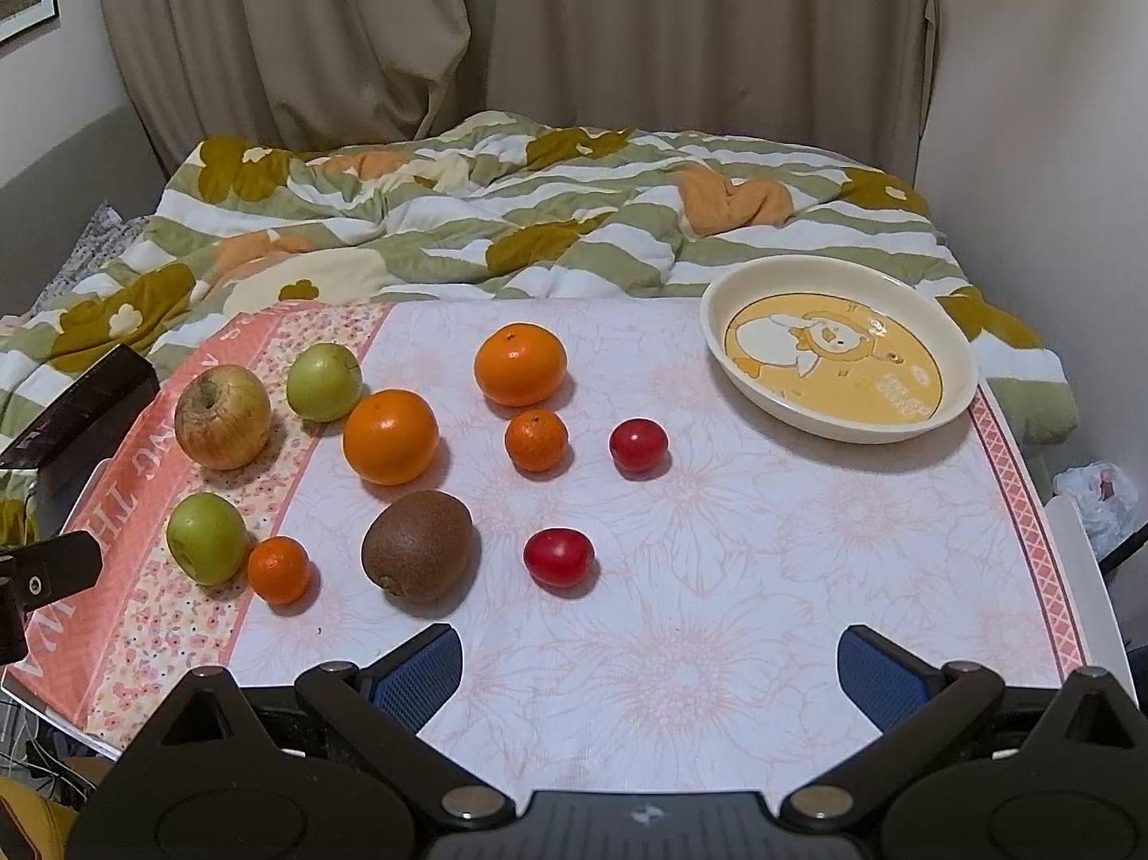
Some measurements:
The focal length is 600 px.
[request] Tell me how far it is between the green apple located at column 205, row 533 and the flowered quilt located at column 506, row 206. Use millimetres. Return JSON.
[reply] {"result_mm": 866}
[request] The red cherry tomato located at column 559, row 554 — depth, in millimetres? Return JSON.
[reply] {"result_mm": 284}
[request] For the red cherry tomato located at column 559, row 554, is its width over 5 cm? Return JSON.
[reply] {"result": false}
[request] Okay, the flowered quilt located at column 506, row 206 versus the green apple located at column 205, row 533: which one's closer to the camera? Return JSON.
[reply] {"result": "green apple"}
